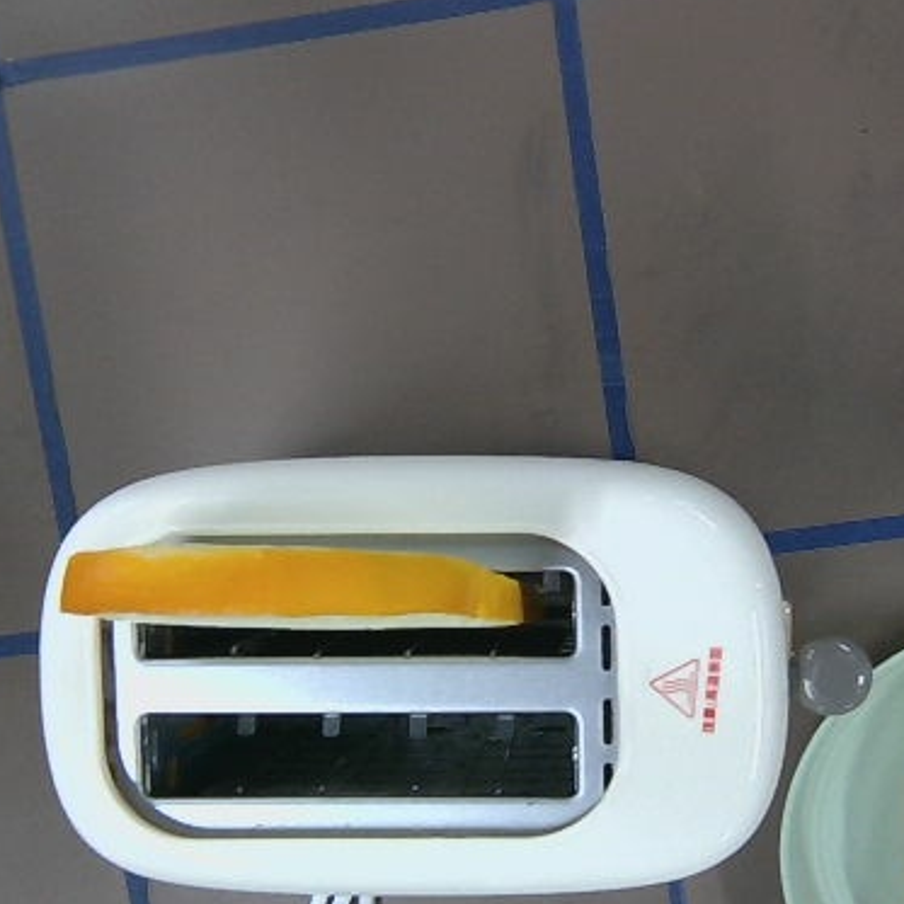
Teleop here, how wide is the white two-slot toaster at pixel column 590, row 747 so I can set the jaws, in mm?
127 mm

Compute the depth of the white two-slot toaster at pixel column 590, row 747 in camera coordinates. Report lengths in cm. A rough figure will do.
33 cm

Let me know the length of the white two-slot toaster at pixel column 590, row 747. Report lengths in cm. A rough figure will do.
22 cm

